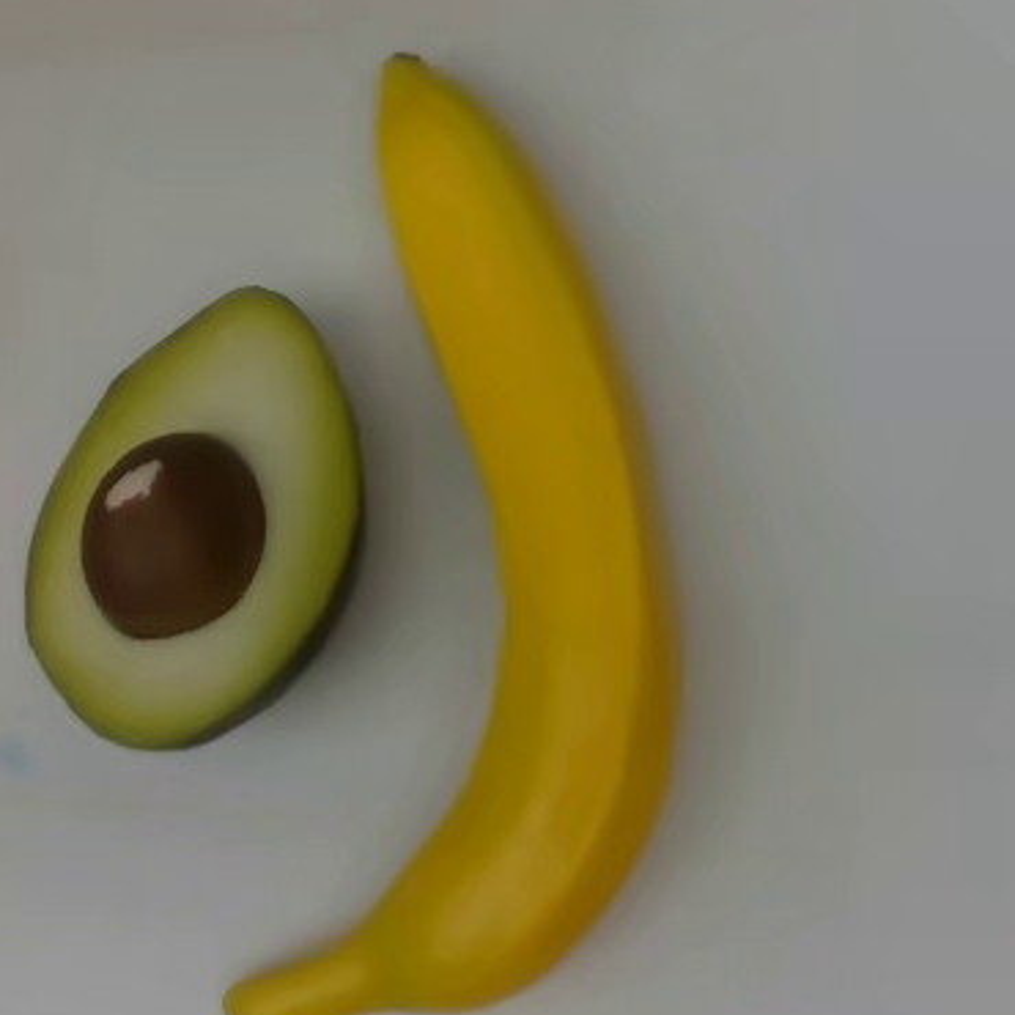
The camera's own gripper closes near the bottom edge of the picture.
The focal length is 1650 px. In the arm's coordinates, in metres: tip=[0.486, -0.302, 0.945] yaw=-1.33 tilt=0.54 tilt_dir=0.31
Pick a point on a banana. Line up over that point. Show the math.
Banana: at (547, 582)
Spot straight below the gripper: (567, 878)
Gap right in the image: about -0.003 m
Gap up in the image: about 0.053 m
Image right, in the arm's axes = (cos(yaw), sin(yaw)) = (cos(-1.33), sin(-1.33)) = (0.238, -0.971)
Image up, in the arm's axes = (-sin(yaw), cos(yaw)) = (0.971, 0.238)
Move = gap right * image right + gap up * image up = -0.003 * (0.238, -0.971) + 0.053 * (0.971, 0.238) = (0.051, 0.016) m
Target = tip + move = (0.486, -0.302) + (0.051, 0.016) = (0.537, -0.286) m
Distance to move = sqrt(0.051^2 + 0.016^2) = 0.053 m
Lined up before moving (within 0.02 m)? 0.053 >= 0.02, so no
